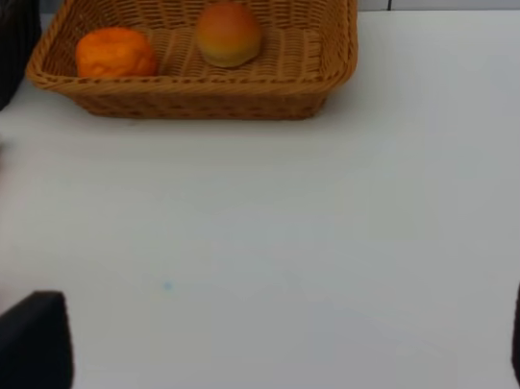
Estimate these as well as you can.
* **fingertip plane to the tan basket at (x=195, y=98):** 396 mm
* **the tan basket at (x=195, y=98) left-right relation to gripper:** Left
